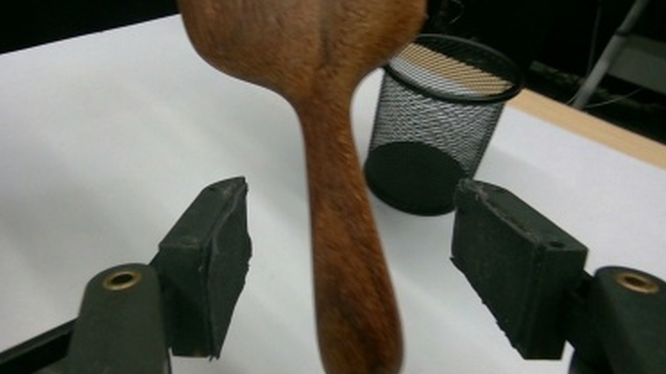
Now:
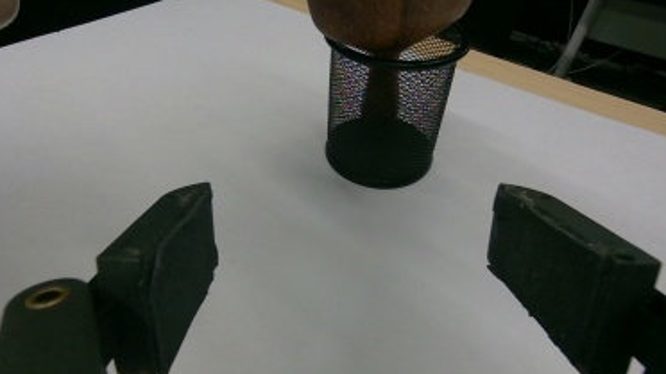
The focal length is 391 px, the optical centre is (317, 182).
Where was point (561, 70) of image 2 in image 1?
[579, 103]
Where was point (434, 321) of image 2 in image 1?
[467, 350]
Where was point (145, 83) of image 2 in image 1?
[185, 89]
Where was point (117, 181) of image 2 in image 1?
[156, 185]
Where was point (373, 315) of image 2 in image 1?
[407, 339]
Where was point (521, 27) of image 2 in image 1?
[541, 58]
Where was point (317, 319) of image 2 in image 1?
hidden
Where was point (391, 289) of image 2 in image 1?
[424, 314]
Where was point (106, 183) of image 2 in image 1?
[146, 186]
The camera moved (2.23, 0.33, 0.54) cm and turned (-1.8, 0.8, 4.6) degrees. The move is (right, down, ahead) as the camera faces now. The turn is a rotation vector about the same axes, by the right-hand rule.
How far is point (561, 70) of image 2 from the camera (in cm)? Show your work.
Same point in image 1: (579, 103)
Lens distortion: small
Without the rotation = (579, 103) rotated by (1.8, -0.8, -4.6) degrees = (566, 70)
Disparity in x = 566 - 561 = 5 px, too small to triangulate
Depth by eye: about 146.5 cm
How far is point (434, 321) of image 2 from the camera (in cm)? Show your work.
Same point in image 1: (467, 350)
Lens distortion: small
Without the rotation = (467, 350) rotated by (1.8, -0.8, -4.6) degrees = (471, 323)
Disparity in x = 471 - 434 = 37 px
Pixels from centre = 471 - 317 = 154 px
Depth = (focal length * move right - pixels from centre * move ahead) / disparity = (391 * 2.23 - 154 * 0.54) / 37 = (871.93 - 83.16) / 37 = 788.77 / 37 = 21.3 cm
